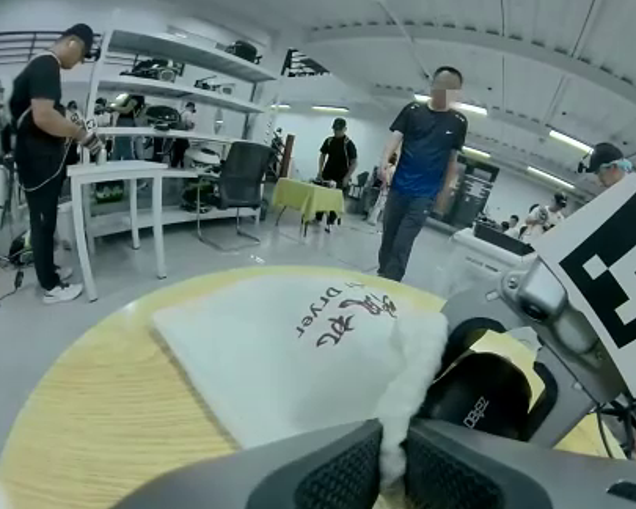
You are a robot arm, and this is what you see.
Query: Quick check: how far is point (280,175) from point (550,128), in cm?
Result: ~582.8 centimetres
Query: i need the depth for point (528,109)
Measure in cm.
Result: ~268.4 centimetres
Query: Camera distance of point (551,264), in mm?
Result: ~80 millimetres
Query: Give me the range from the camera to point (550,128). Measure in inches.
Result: ~105.2 inches
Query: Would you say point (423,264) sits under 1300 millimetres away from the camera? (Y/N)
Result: N
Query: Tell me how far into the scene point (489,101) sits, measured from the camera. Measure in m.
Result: ~3.185 metres
